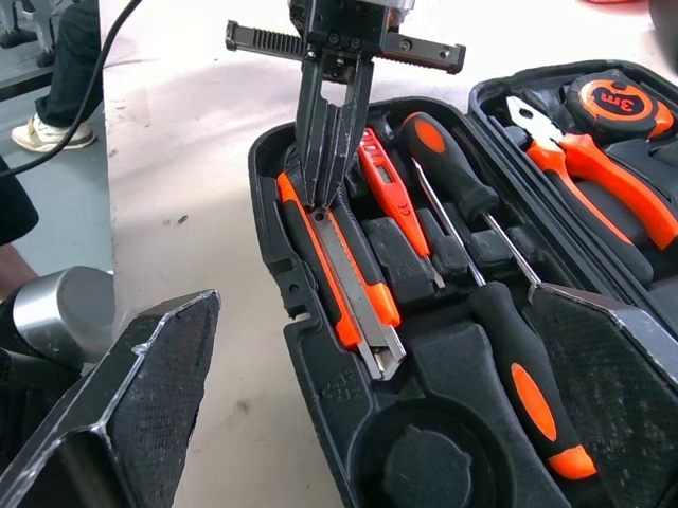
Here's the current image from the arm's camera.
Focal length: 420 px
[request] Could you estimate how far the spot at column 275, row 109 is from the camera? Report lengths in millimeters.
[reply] 320 mm
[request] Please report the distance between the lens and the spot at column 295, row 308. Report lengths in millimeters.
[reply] 189 mm
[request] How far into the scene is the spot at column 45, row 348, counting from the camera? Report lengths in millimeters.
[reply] 322 mm
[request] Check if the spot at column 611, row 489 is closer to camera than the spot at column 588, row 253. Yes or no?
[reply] Yes
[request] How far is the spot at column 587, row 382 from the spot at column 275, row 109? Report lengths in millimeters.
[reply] 291 mm
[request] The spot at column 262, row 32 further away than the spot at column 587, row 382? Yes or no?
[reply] Yes
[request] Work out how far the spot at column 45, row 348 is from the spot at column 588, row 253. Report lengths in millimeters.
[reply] 374 mm
